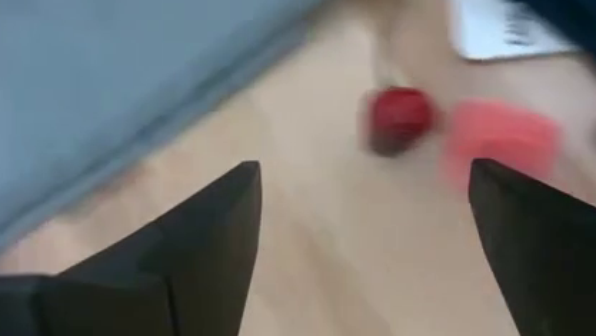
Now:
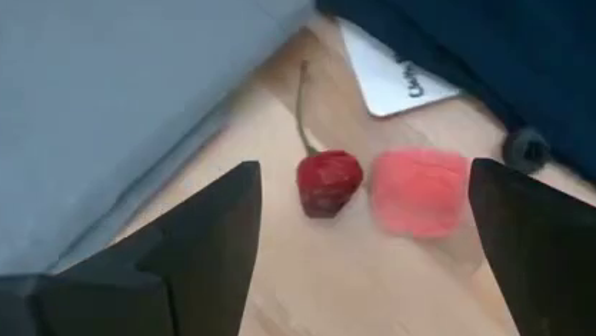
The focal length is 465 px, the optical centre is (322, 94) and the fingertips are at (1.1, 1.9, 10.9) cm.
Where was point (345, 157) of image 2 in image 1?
[420, 98]
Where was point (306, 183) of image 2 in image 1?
[373, 117]
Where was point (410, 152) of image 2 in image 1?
[496, 106]
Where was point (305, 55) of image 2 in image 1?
out of view
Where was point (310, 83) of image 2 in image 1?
[402, 7]
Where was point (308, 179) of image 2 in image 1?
[375, 113]
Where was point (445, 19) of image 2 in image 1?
out of view
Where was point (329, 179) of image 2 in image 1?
[399, 118]
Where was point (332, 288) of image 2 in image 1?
[385, 229]
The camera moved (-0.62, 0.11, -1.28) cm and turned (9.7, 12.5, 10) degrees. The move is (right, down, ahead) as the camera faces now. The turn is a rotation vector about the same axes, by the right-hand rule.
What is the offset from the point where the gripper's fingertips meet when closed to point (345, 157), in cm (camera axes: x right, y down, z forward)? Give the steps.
Match in image 1: (420, 98)
Lens distortion: small
Corrected for the turn = (420, 98) rotated by (-9.7, -12.5, -10) degrees = (324, 168)
Shift in x = 324 - 345 = -21 px
Pixels from centre = 324 - 322 = 2 px
Depth = (focal length * move right - pixels from centre * move ahead) / shift = (465 * (-0.62) - 2 * (-1.28)) / (-21) = (-288.3 - (-2.56)) / (-21) = -285.74 / (-21) = 13.6 cm
Right of the camera = (x - centre x) * depth / focal length = (345 - 322) * 13.6 / 465 = 0.7 cm
Down from the camera = (y - centre y) * depth / focal length = (157 - 94) * 13.6 / 465 = 1.8 cm
From the fingertips = (right, down, depth) - fingertips = (0.7, 1.8, 13.6) - (1.1, 1.9, 10.9) = (-0.4, -0.1, 2.7) cm
Between the fingers? no
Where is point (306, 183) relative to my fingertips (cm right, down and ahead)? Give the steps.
Match in image 1: (373, 117)
Lens distortion: small
Corrected for the turn = (373, 117) rotated by (-9.7, -12.5, -10) degrees = (282, 197)
Shift in x = 282 - 306 = -24 px
Pixels from centre = 282 - 322 = -40 px
Depth = (focal length * move right - pixels from centre * move ahead) / shift = (465 * (-0.62) - (-40) * (-1.28)) / (-24) = (-288.3 - 51.2) / (-24) = -339.5 / (-24) = 14.1 cm
Right of the camera = (x - centre x) * depth / focal length = (306 - 322) * 14.1 / 465 = -0.5 cm
Down from the camera = (y - centre y) * depth / focal length = (183 - 94) * 14.1 / 465 = 2.7 cm
From the fingertips = (right, down, depth) - fingertips = (-0.5, 2.7, 14.1) - (1.1, 1.9, 10.9) = (-1.6, 0.8, 3.2) cm
Between the fingers? no
